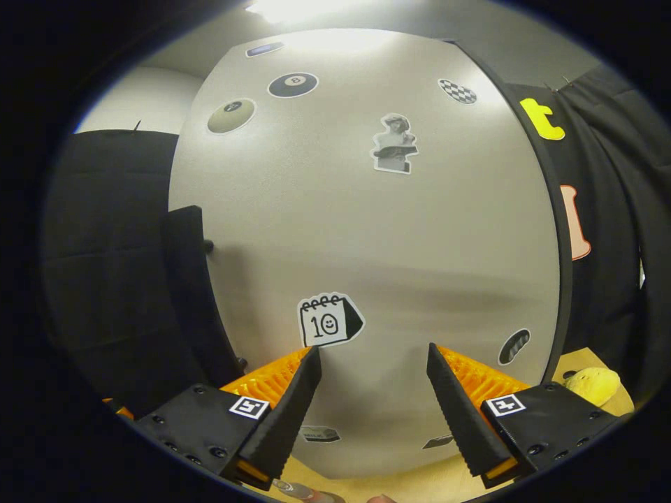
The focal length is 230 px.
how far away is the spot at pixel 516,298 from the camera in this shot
about 14.9 centimeters
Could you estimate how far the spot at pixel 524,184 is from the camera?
about 15.9 centimeters
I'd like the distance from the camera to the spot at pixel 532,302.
about 15.1 centimeters
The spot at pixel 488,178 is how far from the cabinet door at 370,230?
about 12.9 centimeters
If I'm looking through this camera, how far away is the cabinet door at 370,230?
about 14.5 centimeters
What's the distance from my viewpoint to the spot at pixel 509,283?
about 14.9 centimeters
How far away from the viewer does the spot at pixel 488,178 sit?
about 15.5 centimeters
